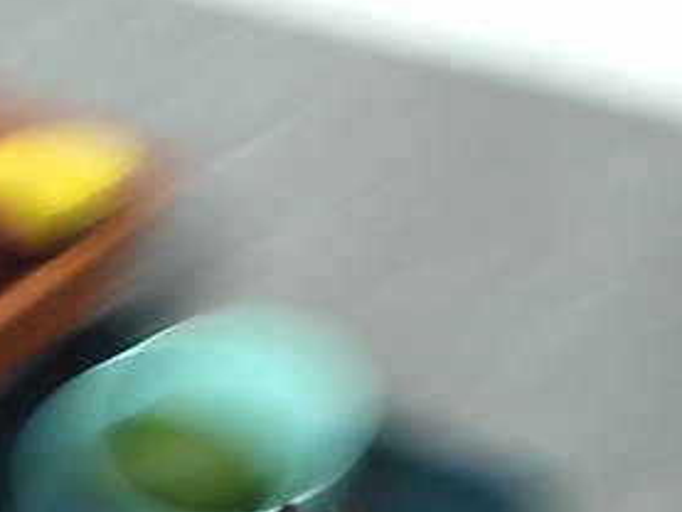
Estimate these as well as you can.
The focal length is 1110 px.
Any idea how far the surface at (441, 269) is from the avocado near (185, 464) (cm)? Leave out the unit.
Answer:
23
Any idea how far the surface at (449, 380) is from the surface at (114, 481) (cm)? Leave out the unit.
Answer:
18
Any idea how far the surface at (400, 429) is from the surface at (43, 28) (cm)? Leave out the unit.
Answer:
51
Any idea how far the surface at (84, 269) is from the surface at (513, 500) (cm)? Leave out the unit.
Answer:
24
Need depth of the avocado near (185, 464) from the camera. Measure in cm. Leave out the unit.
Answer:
45
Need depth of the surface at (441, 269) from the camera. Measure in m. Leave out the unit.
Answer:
0.63
